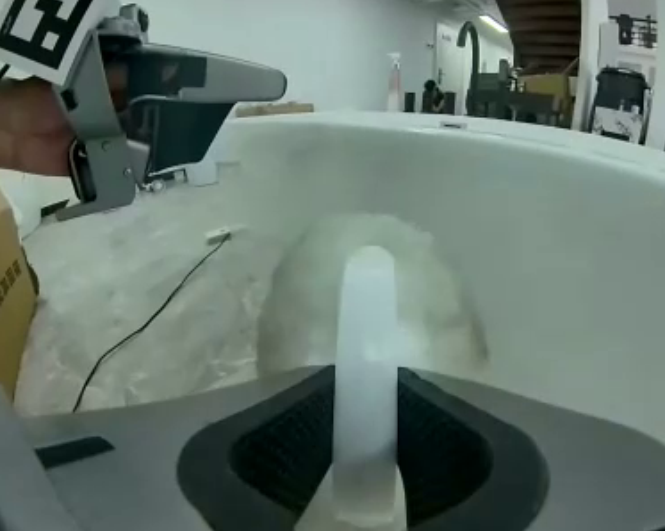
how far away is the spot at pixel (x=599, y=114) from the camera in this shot 1.497 metres
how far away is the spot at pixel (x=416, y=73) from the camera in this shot 3.824 metres
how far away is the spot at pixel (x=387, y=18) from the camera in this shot 3.116 metres
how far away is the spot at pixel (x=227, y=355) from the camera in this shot 0.729 metres
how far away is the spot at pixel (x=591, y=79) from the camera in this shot 1.842 metres
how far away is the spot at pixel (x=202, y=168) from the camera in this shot 2.348 metres
